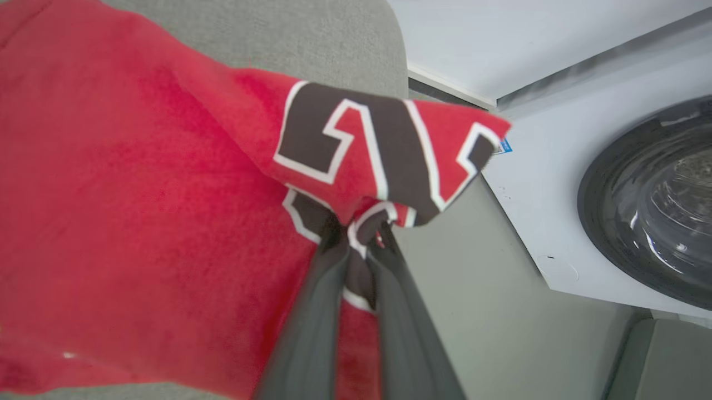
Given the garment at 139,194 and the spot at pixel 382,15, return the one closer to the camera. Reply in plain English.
The garment at 139,194, I think.
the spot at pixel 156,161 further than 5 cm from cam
yes
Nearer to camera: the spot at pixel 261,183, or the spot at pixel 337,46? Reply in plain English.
The spot at pixel 261,183, by the look of it.
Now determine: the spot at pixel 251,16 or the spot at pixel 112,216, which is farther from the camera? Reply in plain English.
The farther one is the spot at pixel 251,16.
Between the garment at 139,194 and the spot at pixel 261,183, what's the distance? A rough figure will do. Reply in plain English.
About 5 cm, straight-line.
